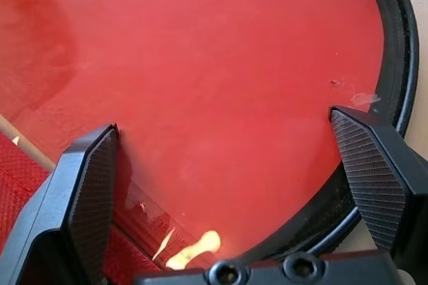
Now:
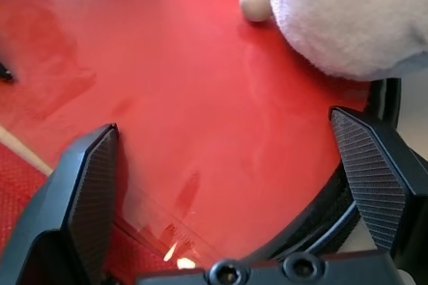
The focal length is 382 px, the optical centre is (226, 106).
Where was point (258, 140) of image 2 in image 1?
[256, 140]
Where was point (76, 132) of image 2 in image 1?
[73, 125]
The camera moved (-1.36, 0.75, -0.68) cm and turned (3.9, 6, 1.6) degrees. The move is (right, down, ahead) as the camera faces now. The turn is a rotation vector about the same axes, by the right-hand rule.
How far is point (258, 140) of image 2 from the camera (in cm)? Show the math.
In image 1: (256, 140)
Lens distortion: small
Without the rotation = (256, 140) rotated by (-3.9, -6, -1.6) degrees = (217, 166)
Disparity in x = 217 - 258 = -41 px
Pixels from centre = 217 - 226 = -9 px
Depth = (focal length * move right - pixels from centre * move ahead) / disparity = (382 * (-1.36) - (-9) * (-0.68)) / (-41) = (-519.52 - 6.12) / (-41) = -525.64 / (-41) = 12.8 cm
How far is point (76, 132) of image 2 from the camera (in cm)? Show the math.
In image 1: (73, 125)
Lens distortion: small
Without the rotation = (73, 125) rotated by (-3.9, -6, -1.6) degrees = (24, 158)
Disparity in x = 24 - 76 = -52 px
Pixels from centre = 24 - 226 = -202 px
Depth = (focal length * move right - pixels from centre * move ahead) / disparity = (382 * (-1.36) - (-202) * (-0.68)) / (-52) = (-519.52 - 137.36) / (-52) = -656.88 / (-52) = 12.6 cm
